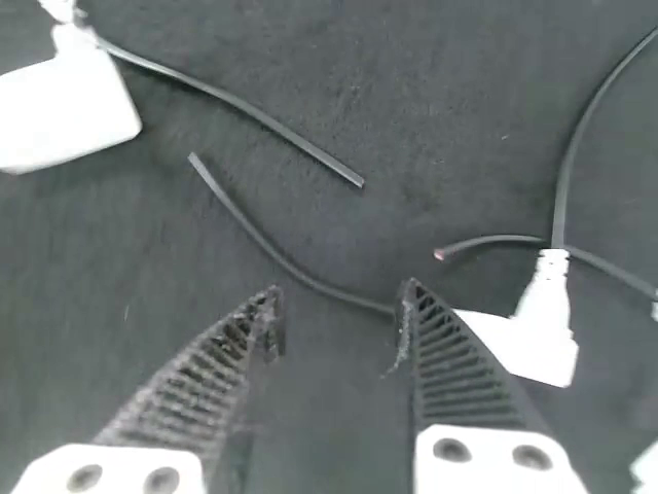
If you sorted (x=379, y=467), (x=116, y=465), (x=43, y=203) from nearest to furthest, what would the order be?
(x=116, y=465), (x=43, y=203), (x=379, y=467)

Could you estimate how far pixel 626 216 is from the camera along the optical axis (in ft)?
0.741

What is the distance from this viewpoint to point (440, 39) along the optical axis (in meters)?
0.207

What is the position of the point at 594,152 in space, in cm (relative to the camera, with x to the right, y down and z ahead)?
(12.9, -4.1, 22.2)

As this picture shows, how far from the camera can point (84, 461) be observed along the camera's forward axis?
0.074 meters

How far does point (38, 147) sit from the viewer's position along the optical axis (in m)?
0.168

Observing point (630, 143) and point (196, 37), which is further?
point (630, 143)

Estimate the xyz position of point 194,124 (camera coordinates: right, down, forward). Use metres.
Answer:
(-0.051, -0.046, 0.187)

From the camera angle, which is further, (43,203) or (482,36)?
(482,36)

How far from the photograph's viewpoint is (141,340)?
18.4 centimetres

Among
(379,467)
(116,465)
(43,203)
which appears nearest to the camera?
(116,465)

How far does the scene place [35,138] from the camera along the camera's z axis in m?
0.166

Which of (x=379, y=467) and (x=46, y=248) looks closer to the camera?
(x=46, y=248)

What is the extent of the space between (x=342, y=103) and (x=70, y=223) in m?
0.119

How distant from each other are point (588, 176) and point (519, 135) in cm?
4.0

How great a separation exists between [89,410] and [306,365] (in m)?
0.085

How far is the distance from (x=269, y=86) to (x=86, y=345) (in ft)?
0.410

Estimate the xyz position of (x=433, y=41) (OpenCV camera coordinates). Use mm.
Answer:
(49, -87, 207)

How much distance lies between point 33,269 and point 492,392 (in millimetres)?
167

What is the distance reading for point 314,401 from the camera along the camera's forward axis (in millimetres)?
197

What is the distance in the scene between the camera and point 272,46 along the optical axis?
19.3 centimetres

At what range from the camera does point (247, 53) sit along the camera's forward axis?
0.627 ft

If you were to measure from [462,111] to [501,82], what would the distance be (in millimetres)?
24
